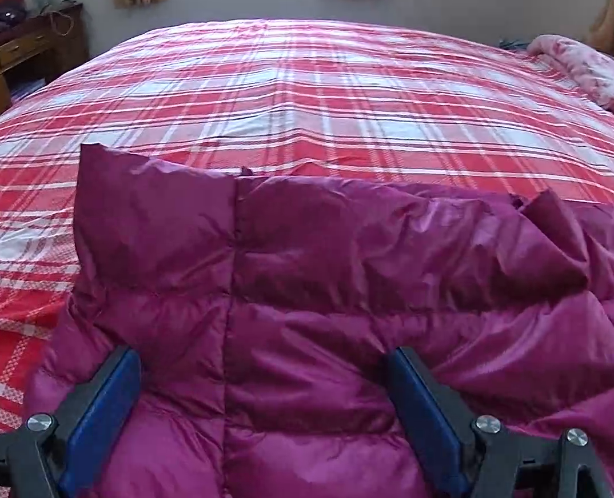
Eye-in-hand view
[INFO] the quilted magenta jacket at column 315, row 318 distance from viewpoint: 125 millimeters
